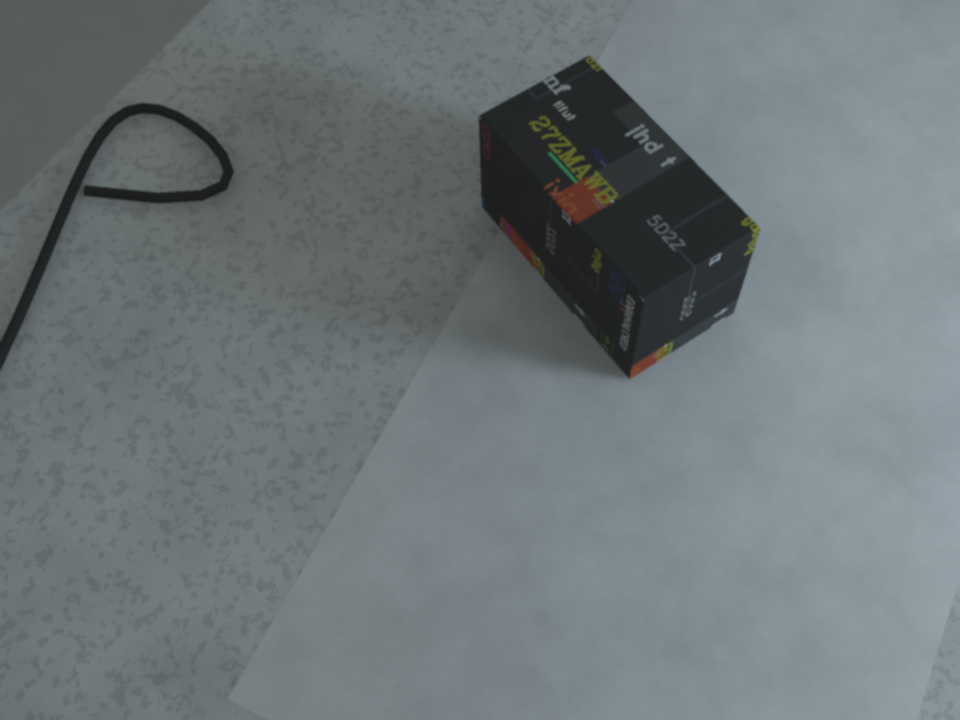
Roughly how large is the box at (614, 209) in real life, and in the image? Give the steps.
Real size ~ 14.7 cm
Opposite edges: (516, 95), (713, 325)
Size in pixels = sqrt((713 - 516)**2 + (325 - 95)**2) = 303 px
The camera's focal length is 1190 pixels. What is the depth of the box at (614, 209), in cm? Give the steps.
Depth = focal length * real size / size in pixels = 1190 * 14.7 / 303 = 57.7 cm
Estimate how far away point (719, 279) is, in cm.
55.0
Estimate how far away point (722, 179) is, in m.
0.638
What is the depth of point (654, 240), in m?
0.530
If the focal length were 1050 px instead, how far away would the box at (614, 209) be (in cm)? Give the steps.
Depth = focal length * real size / size in pixels = 1050 * 14.7 / 303 = 50.9 cm
